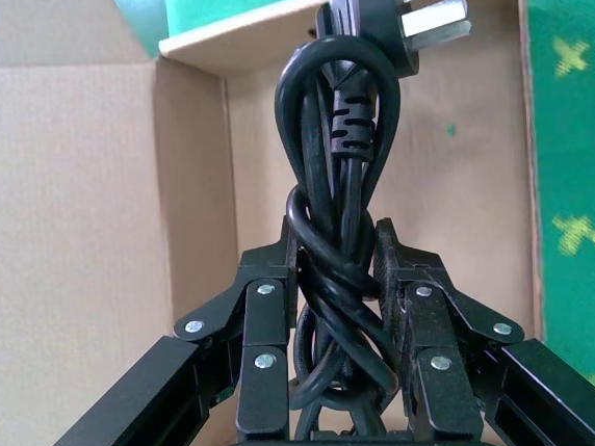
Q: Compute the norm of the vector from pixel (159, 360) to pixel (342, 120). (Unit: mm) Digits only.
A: 82
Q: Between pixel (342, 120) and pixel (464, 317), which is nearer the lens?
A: pixel (464, 317)
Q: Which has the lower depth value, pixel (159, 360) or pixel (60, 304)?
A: pixel (159, 360)
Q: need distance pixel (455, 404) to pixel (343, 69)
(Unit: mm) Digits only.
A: 97
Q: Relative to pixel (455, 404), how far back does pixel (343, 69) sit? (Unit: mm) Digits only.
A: 52
